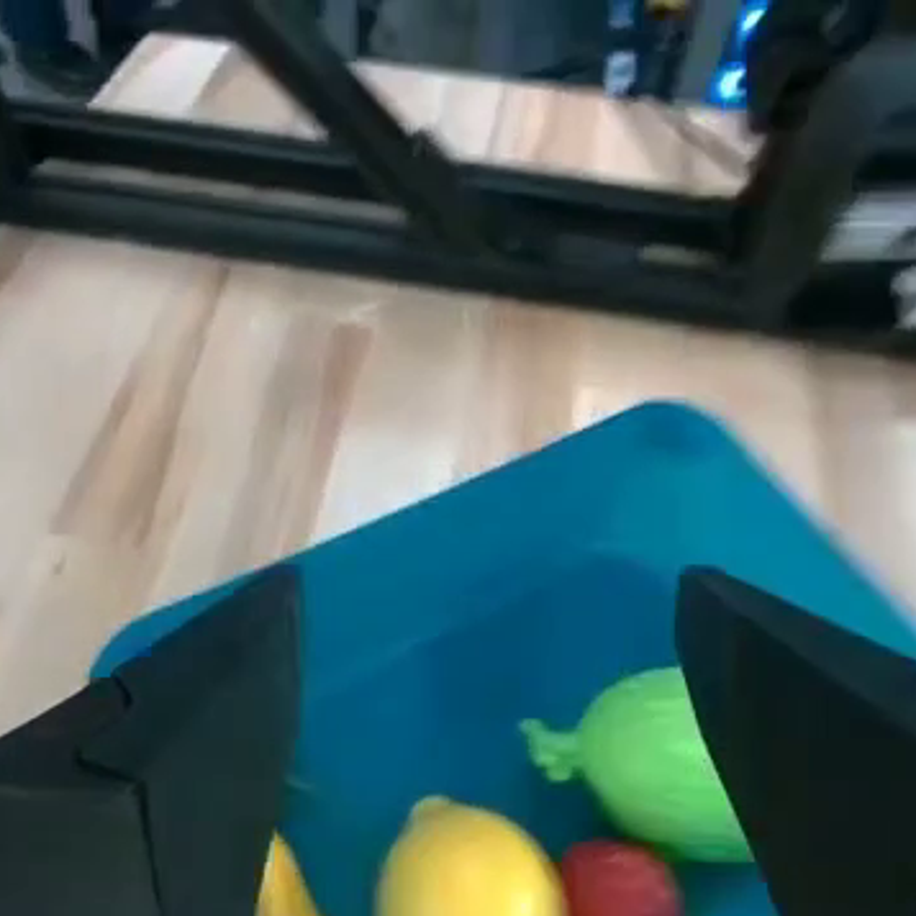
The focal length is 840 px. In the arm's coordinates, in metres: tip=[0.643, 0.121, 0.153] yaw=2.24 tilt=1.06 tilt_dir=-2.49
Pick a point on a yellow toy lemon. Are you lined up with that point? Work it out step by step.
Yellow toy lemon: pixel (470, 873)
Spot straight below the gripper: (463, 840)
Gap right in the picture ≈ 0.002 m
Gap up in the picture ≈ -0.008 m
Picture right, in the arm's axes = (cos(yaw), sin(yaw)) = (cos(2.24), sin(2.24)) = (-0.620, 0.784)
Picture up, in the arm's axes = (-sin(yaw), cos(yaw)) = (-0.784, -0.620)
Move = gap right × picture right + gap up × picture up = 0.002 × (-0.620, 0.784) + (-0.008) × (-0.784, -0.620) = (0.005, 0.007) m
Goal = tip + move = (0.643, 0.121) + (0.005, 0.007) = (0.648, 0.128) m
Length of the move = √(0.005² + 0.007²) = 0.009 m
Lined up (within 0.02 m)? 0.009 < 0.02, so yes
